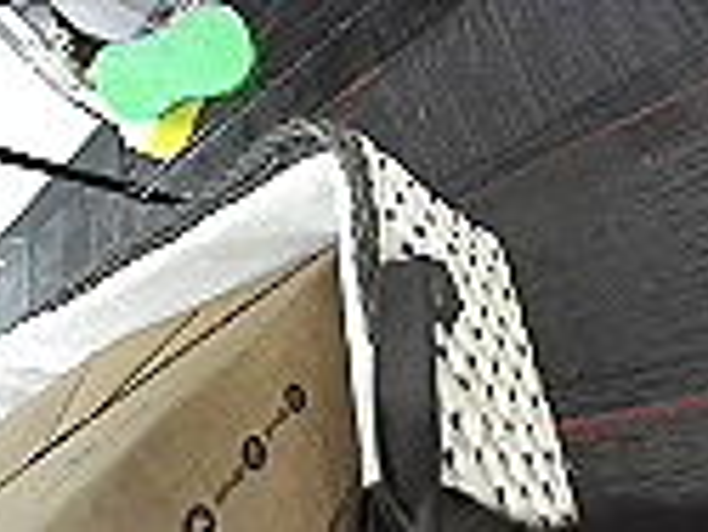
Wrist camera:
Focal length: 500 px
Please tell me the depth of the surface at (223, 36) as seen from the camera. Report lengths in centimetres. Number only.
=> 65.8
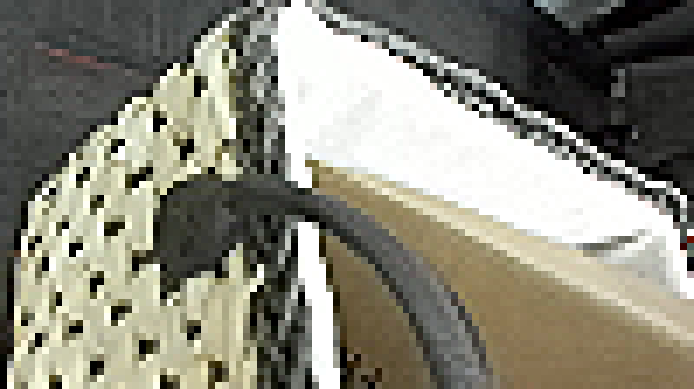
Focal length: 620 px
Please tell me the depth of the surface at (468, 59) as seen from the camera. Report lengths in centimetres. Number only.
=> 180.8
